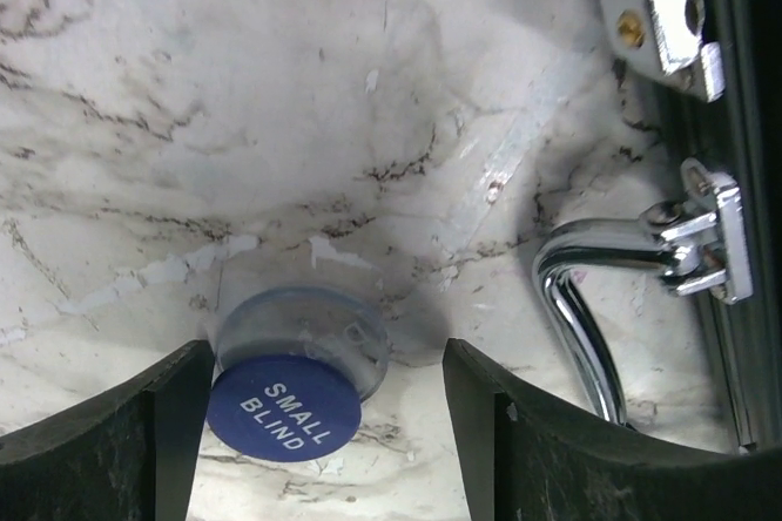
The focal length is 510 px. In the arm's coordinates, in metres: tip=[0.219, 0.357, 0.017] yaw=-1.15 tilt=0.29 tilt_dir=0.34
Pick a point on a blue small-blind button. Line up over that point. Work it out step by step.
Blue small-blind button: pixel (284, 411)
Where the gripper would land: (330, 348)
Error right in the picture ≈ -0.013 m
Error up in the picture ≈ -0.017 m
Picture right, in the arm's axes = (cos(yaw), sin(yaw)) = (cos(-1.15), sin(-1.15)) = (0.408, -0.913)
Picture up, in the arm's axes = (-sin(yaw), cos(yaw)) = (0.913, 0.408)
Move = error right · picture right + error up · picture up = -0.013 · (0.408, -0.913) + (-0.017) · (0.913, 0.408) = (-0.021, 0.005) m
Target = tip + move = (0.219, 0.357) + (-0.021, 0.005) = (0.198, 0.362) m
Distance to move = √((-0.021)² + 0.005²) = 0.022 m
Lined up already (within 0.02 m)? 0.022 ≥ 0.02, so no
